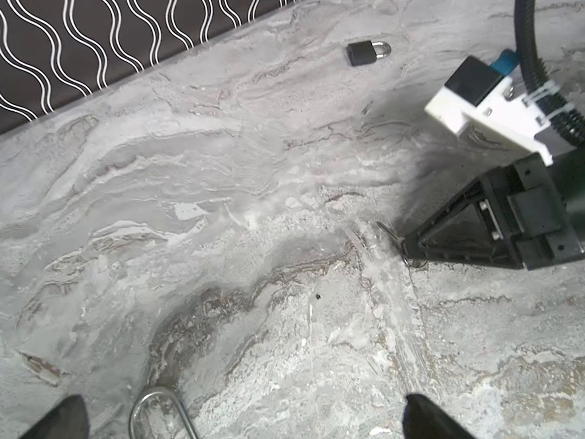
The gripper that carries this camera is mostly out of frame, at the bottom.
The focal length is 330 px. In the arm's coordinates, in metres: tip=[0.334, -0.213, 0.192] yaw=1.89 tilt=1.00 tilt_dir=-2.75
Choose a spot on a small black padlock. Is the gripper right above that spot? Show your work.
Small black padlock: at (369, 52)
Going straight down, the gripper lands at: (272, 426)
Offset right in the image ≈ 0.143 m
Offset up in the image ≈ 0.379 m
Image right, in the arm's axes = (cos(yaw), sin(yaw)) = (cos(1.89), sin(1.89)) = (-0.314, 0.949)
Image up, in the arm's axes = (-sin(yaw), cos(yaw)) = (-0.949, -0.314)
Move = offset right × image right + offset up × image up = 0.143 × (-0.314, 0.949) + 0.379 × (-0.949, -0.314) = (-0.405, 0.017) m
New position = tip + move = (0.334, -0.213) + (-0.405, 0.017) = (-0.071, -0.196) m
Length of the move = √((-0.405)² + 0.017²) = 0.405 m
Lined up (within 0.02 m)? 0.405 ≥ 0.02, so no
